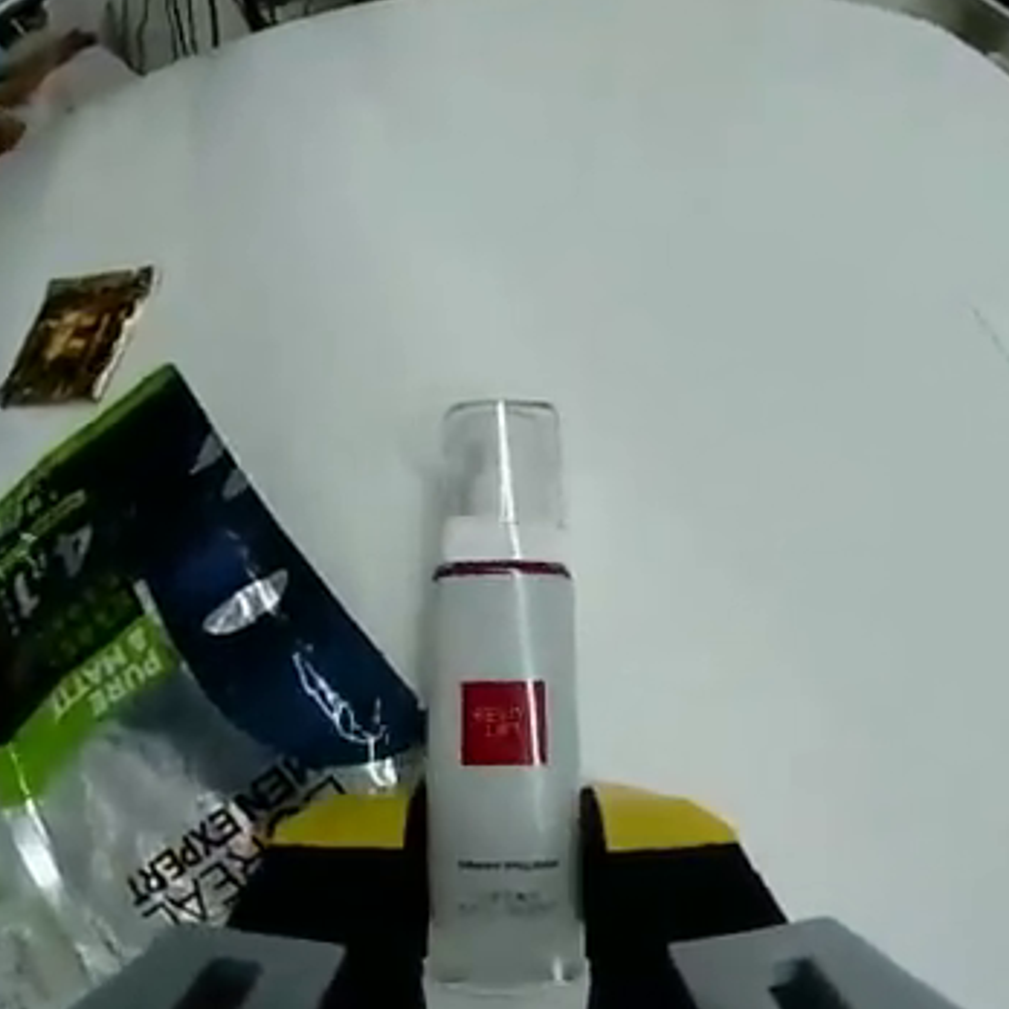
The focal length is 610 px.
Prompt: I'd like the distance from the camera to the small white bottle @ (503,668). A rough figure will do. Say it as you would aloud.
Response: four inches

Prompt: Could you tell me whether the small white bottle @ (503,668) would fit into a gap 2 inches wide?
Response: yes

